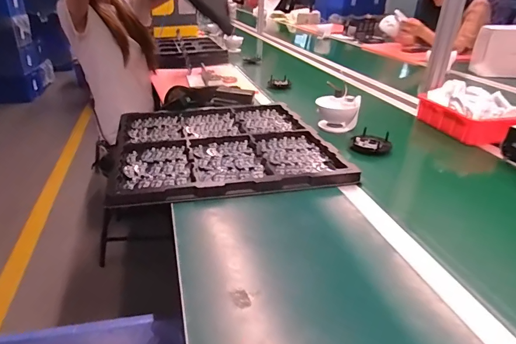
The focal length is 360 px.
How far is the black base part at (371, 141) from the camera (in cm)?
92.8
